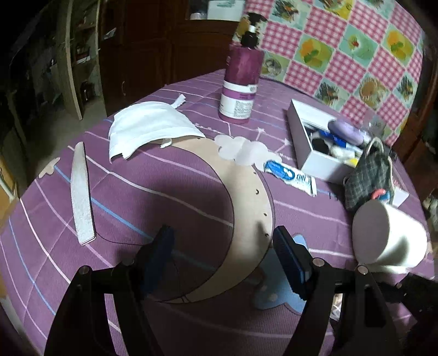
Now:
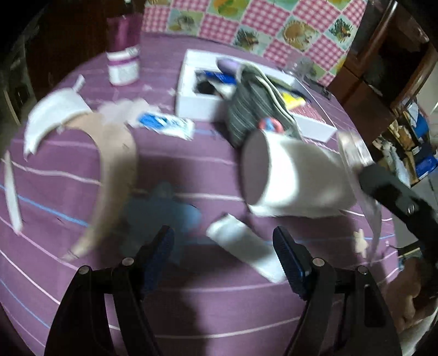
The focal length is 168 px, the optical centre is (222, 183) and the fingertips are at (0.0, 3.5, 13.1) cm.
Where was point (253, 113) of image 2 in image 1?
[373, 184]
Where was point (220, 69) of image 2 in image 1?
[331, 129]
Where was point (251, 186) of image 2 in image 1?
[365, 247]
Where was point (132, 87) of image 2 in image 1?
[244, 125]
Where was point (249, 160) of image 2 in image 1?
[364, 225]
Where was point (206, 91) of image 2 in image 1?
[320, 149]
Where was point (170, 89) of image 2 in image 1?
[284, 138]
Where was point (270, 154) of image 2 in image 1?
[389, 225]
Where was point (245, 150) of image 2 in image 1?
[359, 214]
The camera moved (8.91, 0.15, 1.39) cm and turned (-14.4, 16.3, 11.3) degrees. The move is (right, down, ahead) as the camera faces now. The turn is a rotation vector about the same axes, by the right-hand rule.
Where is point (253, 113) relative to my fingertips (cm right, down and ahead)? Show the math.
Match in image 1: (373, 184)
Lens distortion: too large to triangulate
Depth by eye ~ 15.0 cm
Right of the camera ~ 3.0 cm
Down from the camera ~ -6.8 cm
From the fingertips = (right, down, depth) - fingertips = (3.0, -6.8, 15.0) - (0.0, 3.5, 13.1) = (3.0, -10.3, 1.9) cm
Would closing now pinch that exact spot? no
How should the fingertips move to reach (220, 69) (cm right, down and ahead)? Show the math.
Match in image 1: (331, 129)
Lens distortion: too large to triangulate
Depth by eye ~ 20.1 cm
Right of the camera ~ -0.3 cm
Down from the camera ~ -16.5 cm
From the fingertips = (right, down, depth) - fingertips = (-0.3, -16.5, 20.1) - (0.0, 3.5, 13.1) = (-0.3, -20.0, 7.0) cm
Would closing now pinch that exact spot? no
